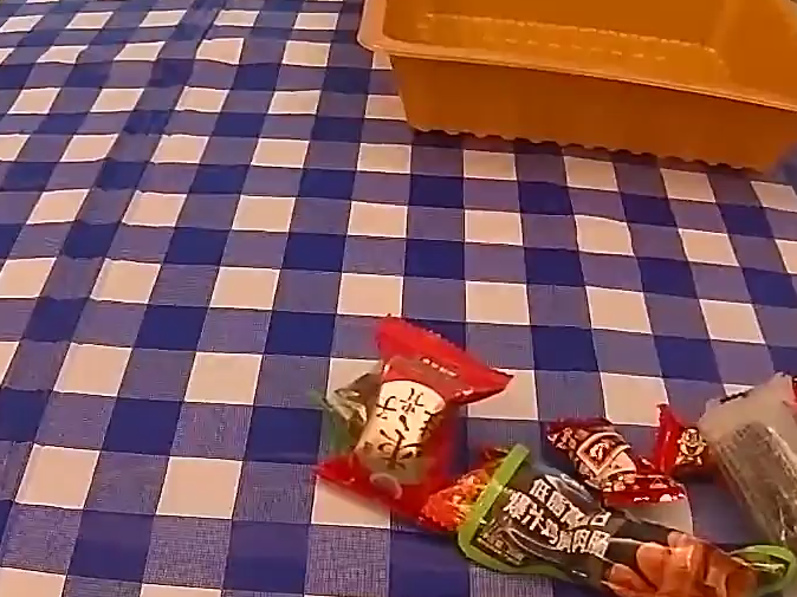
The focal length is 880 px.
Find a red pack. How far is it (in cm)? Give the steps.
Pixel: (397, 456)
Endpoints: (359, 493), (447, 340)
Size in the image = √((447 - 359)² + (493 - 340)²) = 177 px
Actual size ≈ 6.3 cm
Depth = focal length · actual size / size in the image = 880 · 6.3 / 177 = 31.3 cm
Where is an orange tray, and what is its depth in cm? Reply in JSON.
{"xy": [503, 30], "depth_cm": 56.8}
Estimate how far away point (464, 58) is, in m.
0.411
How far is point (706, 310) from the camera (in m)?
0.407
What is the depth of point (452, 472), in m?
0.329
